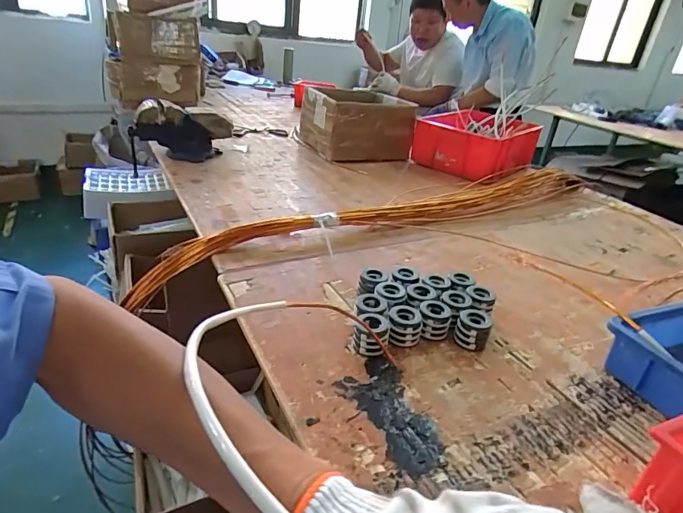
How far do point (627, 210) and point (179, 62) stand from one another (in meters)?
1.921

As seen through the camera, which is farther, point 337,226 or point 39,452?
point 39,452

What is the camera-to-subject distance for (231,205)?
3.449 ft

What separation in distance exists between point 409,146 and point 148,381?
148.0 cm

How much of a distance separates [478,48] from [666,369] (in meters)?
1.874

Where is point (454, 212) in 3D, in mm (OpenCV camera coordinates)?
(295, -114, 1133)

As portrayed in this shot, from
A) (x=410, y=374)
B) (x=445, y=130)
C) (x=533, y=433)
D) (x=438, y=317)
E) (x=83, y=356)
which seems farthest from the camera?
(x=445, y=130)

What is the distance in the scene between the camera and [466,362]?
0.618m

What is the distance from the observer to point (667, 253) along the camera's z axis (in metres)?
1.068

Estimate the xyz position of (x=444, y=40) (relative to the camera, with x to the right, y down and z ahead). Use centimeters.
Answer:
(57.0, -119.7, 241.1)

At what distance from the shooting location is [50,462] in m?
1.272

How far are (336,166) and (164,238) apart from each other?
23.61 inches

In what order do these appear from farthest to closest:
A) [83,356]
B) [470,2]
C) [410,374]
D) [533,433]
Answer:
[470,2], [410,374], [533,433], [83,356]

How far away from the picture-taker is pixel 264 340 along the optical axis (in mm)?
614

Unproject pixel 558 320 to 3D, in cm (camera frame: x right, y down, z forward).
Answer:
(37.1, 11.0, 74.3)

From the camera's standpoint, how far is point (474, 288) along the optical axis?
72.1cm

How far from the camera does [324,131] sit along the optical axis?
1.455 m

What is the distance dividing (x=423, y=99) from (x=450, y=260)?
1843 mm

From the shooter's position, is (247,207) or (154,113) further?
(154,113)

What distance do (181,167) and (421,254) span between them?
2.664 ft

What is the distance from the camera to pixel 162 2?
209.8 cm

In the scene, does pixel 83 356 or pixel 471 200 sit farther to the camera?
pixel 471 200

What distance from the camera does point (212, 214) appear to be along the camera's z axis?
1.025 metres
